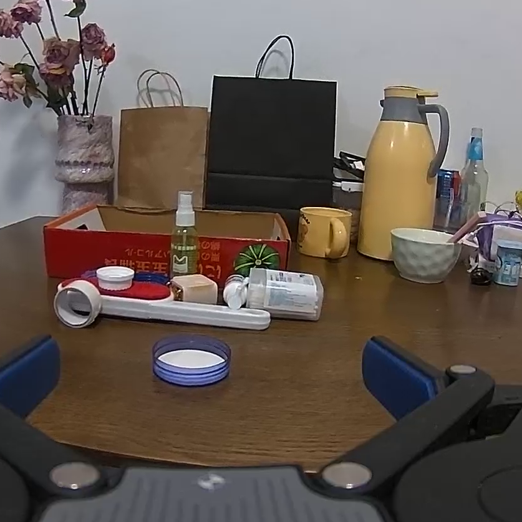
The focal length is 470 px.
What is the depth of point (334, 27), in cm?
94.7
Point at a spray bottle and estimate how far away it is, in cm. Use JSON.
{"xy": [185, 234], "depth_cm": 55.7}
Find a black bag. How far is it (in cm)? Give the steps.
Location: (270, 141)
Opposite edges: (209, 130), (334, 137)
Apparent span = √((334 − 209)² + (137 − 130)²) = 125 px
Real span ≈ 25.1 cm
Depth = focal length × real span / apparent span = 470 × 25.1 / 125 = 94.4 cm
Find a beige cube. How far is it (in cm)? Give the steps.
Location: (193, 289)
Opposite edges: (171, 285), (218, 291)
Apparent span = √((218 − 171)² + (291 − 285)²) = 47 px
Real span ≈ 5.3 cm
Depth = focal length × real span / apparent span = 470 × 5.3 / 47 = 53.0 cm
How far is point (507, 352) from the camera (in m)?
0.415
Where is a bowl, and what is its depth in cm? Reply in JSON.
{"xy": [425, 254], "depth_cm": 63.6}
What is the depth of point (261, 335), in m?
0.470
